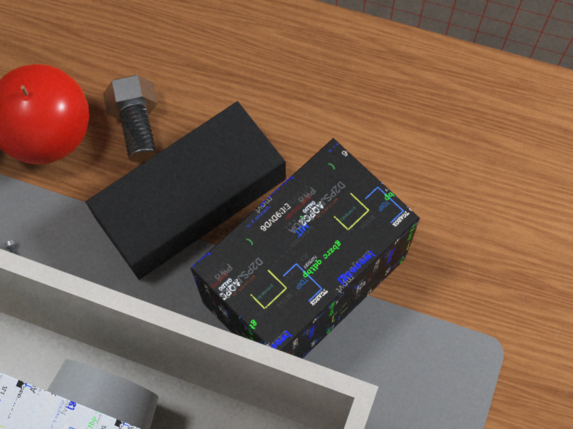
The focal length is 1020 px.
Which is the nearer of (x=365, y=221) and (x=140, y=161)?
(x=365, y=221)

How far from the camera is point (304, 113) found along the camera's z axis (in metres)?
0.72

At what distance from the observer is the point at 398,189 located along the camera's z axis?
0.70 m

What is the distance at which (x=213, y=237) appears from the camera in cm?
69.1

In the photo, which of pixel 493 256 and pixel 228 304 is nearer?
pixel 228 304

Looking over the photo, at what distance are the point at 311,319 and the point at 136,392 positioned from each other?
0.359ft

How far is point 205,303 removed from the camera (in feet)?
2.18

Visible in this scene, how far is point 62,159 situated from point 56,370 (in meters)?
0.15

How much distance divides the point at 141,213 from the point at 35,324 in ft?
0.34

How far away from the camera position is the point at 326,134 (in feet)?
2.35

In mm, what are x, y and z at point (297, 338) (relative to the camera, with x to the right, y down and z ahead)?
(6, 71, 587)

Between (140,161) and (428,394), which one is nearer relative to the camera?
(428,394)

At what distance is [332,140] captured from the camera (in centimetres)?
61.8

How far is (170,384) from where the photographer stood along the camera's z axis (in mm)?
655

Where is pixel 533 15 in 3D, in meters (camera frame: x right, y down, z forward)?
(0.240, -0.194, 0.992)

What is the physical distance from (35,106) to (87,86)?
0.255ft

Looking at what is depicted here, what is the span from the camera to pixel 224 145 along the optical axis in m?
0.67

